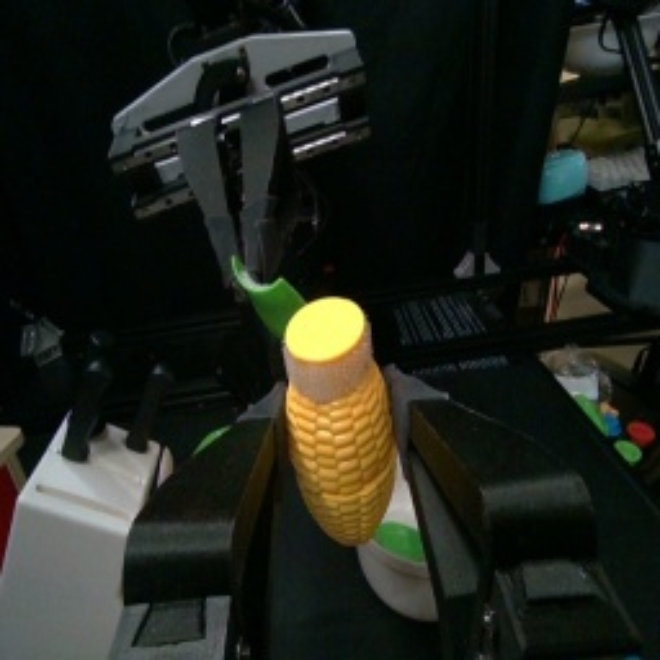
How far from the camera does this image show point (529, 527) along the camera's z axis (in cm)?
7.2

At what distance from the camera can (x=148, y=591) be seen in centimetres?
7.0

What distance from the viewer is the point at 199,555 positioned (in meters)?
0.070

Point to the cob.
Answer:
(339, 413)

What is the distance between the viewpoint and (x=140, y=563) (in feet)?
0.229

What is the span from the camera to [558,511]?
0.073 metres

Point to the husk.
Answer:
[266, 297]

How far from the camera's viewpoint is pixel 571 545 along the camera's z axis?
72mm
